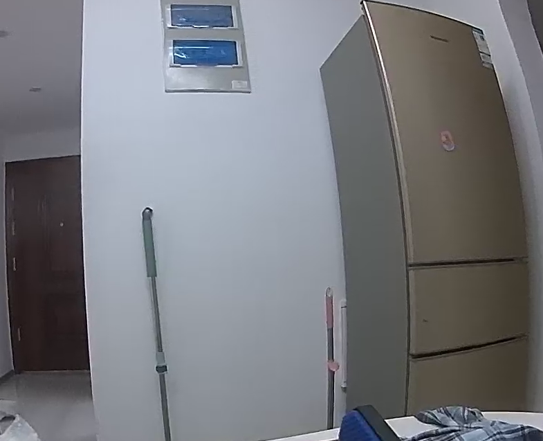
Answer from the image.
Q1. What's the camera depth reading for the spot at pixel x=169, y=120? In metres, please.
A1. 1.51 metres

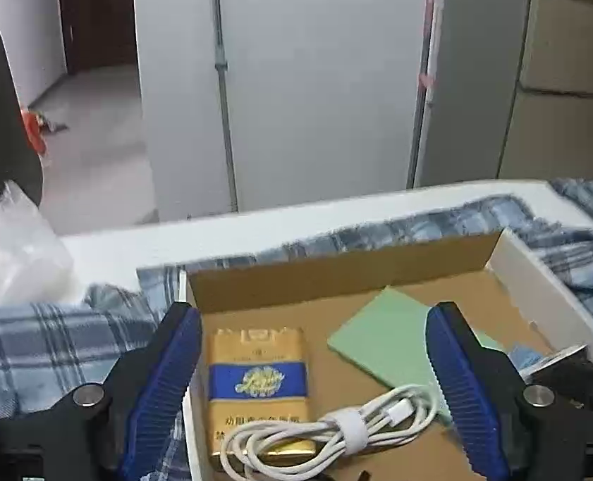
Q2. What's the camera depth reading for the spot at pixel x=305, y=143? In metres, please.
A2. 1.39 metres

